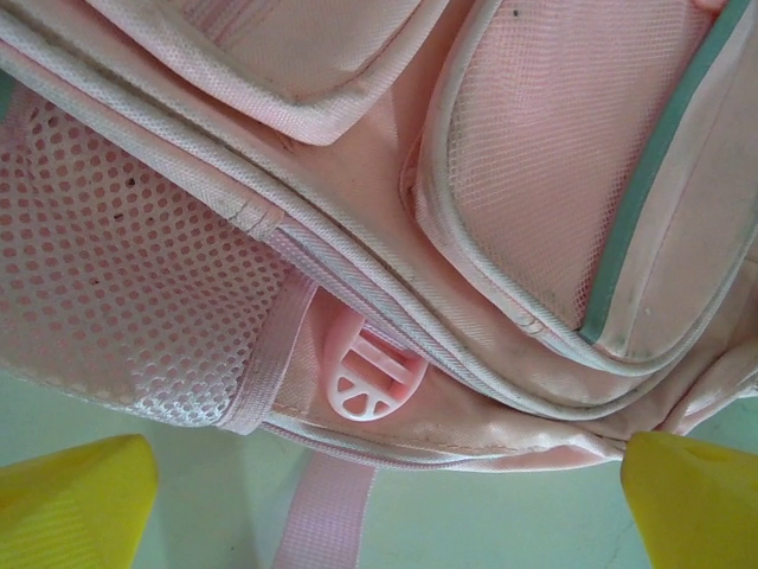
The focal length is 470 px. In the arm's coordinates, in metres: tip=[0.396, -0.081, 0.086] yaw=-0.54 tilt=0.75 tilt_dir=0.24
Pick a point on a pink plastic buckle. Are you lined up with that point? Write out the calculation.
Pink plastic buckle: at (370, 377)
Spot straight below the gripper: (307, 419)
Error right in the picture ≈ 0.018 m
Error up in the picture ≈ 0.011 m
Picture right, in the arm's axes = (cos(yaw), sin(yaw)) = (cos(-0.54), sin(-0.54)) = (0.858, -0.514)
Picture up, in the arm's axes = (-sin(yaw), cos(yaw)) = (0.514, 0.858)
Move = error right * picture right + error up * picture up = 0.018 * (0.858, -0.514) + 0.011 * (0.514, 0.858) = (0.021, 0.000) m
Goal = tip + move = (0.396, -0.081) + (0.021, 0.000) = (0.417, -0.081) m
Length of the move = sqrt(0.021^2 + 0.000^2) = 0.021 m
Lined up (within 0.02 m)? 0.021 >= 0.02, so no
